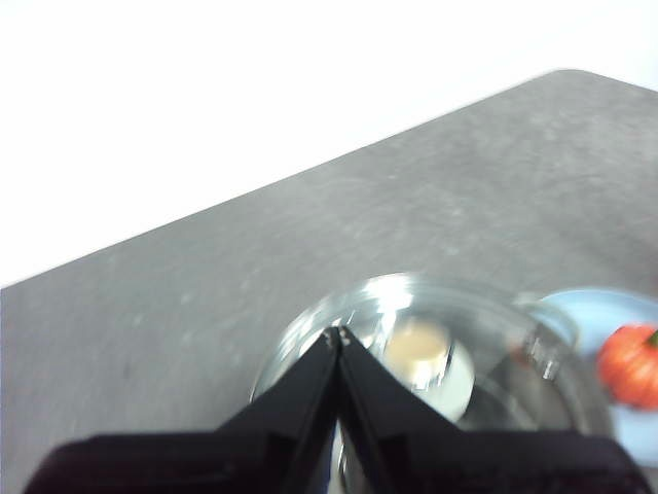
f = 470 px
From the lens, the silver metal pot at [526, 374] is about 354 mm away.
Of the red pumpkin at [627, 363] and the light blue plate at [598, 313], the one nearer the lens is the red pumpkin.
